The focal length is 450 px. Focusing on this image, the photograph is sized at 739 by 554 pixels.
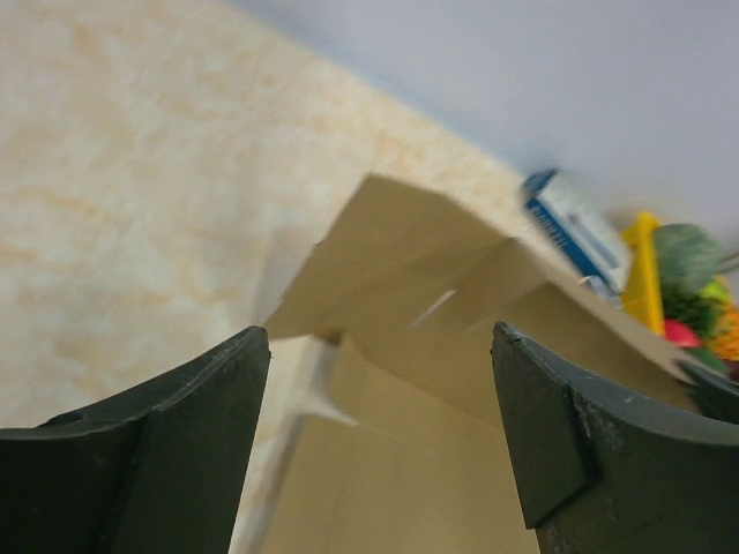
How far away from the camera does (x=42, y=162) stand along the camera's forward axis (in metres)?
0.342

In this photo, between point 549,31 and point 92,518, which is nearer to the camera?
point 92,518

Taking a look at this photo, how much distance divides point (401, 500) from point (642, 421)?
34.9 cm

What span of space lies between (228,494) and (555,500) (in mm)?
76

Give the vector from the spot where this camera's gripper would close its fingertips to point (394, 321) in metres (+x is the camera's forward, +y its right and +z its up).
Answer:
(0.230, 0.015, -0.018)

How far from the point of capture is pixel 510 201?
26.15 inches

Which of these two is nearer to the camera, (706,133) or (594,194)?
(706,133)

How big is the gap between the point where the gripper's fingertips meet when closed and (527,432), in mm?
56

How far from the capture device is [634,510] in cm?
6.5

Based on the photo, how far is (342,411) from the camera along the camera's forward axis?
385 millimetres

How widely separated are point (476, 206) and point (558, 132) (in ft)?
0.602

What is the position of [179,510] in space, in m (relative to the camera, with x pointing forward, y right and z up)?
(0.084, -0.037, -0.044)

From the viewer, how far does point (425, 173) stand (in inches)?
22.95

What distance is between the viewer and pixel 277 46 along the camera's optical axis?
1.765 ft

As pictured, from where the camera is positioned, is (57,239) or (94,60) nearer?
(57,239)

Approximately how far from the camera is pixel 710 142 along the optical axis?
0.656m

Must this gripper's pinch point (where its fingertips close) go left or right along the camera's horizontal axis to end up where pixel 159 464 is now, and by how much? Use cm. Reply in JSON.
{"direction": "left", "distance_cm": 3.8}

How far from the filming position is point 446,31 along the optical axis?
0.548 metres

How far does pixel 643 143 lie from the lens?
2.190 ft

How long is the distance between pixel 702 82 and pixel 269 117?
0.551 meters

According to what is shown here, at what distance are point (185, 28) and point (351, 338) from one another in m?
0.374

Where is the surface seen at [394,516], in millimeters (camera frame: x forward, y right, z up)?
(369, 16, -197)

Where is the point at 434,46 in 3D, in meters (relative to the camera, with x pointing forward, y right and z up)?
(0.565, 0.075, 0.291)

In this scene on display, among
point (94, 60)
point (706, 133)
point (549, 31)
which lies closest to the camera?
point (94, 60)

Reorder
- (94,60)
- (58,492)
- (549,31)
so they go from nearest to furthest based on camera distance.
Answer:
1. (58,492)
2. (94,60)
3. (549,31)

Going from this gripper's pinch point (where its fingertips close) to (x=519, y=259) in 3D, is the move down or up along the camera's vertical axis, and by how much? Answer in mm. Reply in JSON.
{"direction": "up", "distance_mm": 31}

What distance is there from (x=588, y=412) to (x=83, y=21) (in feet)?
1.717
